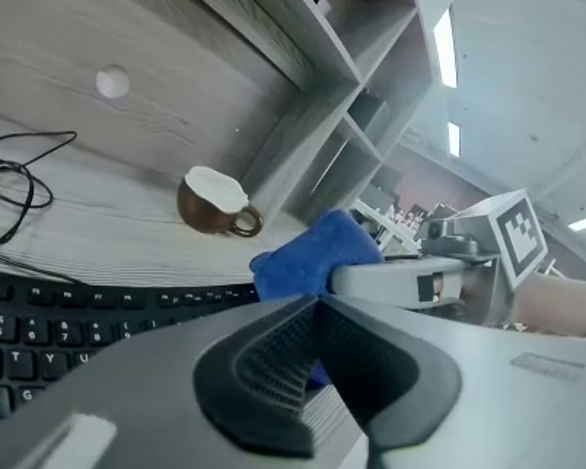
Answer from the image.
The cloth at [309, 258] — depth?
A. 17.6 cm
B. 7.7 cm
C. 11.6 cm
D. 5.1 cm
A
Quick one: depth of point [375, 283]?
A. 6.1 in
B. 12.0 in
A
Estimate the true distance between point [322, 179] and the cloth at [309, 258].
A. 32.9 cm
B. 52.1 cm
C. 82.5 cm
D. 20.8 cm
B
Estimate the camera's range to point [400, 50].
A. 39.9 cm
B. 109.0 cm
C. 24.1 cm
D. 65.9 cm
A
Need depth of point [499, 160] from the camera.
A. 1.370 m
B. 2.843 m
B
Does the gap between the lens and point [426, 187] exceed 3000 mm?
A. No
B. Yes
B
